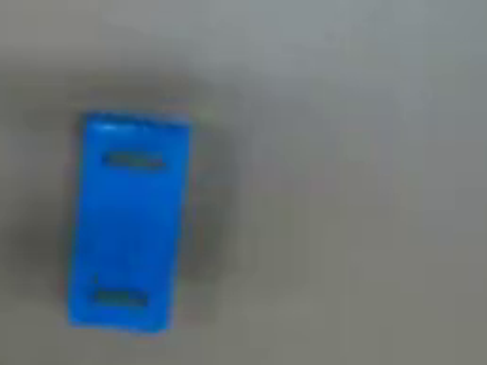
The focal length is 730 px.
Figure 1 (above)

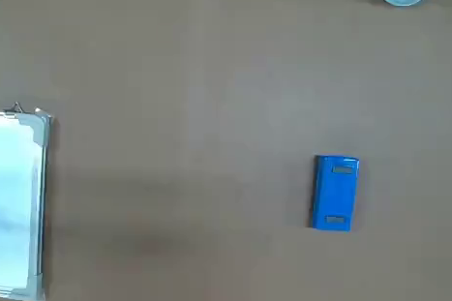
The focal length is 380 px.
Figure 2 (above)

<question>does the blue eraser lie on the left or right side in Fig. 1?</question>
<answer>left</answer>
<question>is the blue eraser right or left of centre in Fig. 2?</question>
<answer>right</answer>
